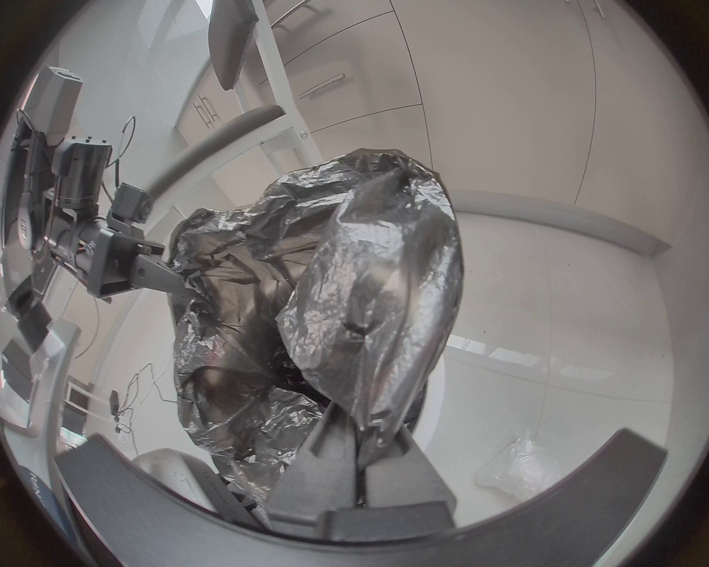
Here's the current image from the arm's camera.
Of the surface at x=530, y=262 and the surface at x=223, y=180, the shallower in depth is the surface at x=530, y=262.
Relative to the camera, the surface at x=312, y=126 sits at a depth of 467mm.
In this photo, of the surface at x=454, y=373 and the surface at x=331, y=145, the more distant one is the surface at x=331, y=145.
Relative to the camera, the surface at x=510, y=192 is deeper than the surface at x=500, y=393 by 108mm.
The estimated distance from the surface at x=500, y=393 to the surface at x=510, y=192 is 452mm.
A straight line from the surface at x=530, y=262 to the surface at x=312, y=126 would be 709mm long.
